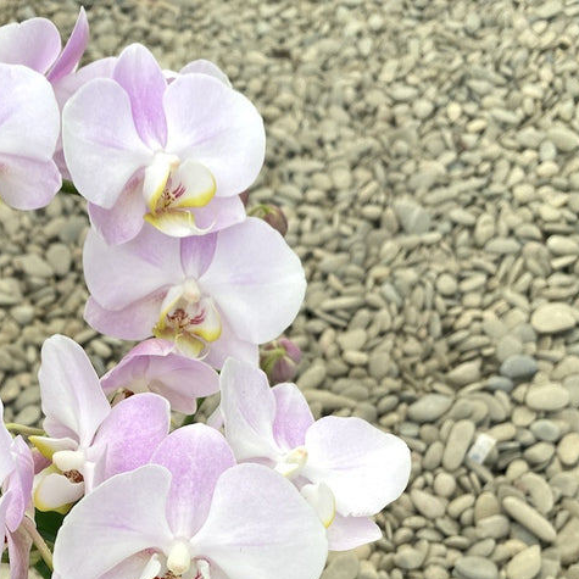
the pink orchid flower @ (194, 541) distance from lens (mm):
632
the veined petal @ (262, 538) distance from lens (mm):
619
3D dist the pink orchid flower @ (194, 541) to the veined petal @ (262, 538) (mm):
29
